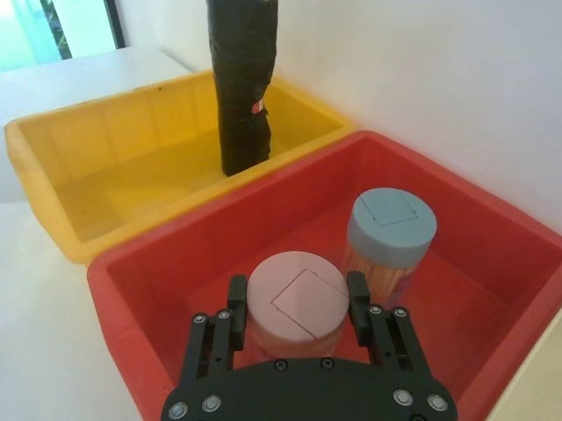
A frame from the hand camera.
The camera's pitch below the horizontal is 45 degrees.
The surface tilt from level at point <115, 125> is 88 degrees.
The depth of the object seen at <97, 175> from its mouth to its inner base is 6.9 cm.
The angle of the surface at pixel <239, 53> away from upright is 4 degrees.
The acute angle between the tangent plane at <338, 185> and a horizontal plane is 88 degrees.
